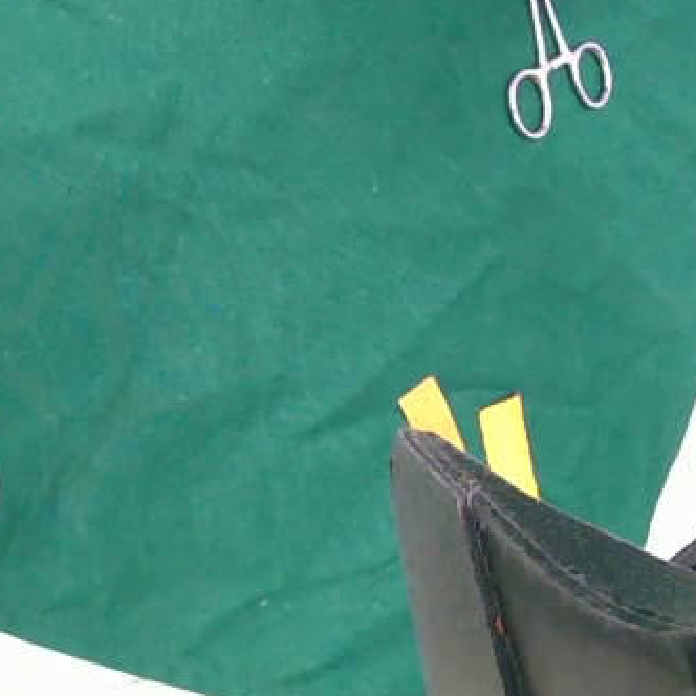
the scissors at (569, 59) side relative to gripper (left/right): right
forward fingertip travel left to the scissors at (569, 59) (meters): 0.24
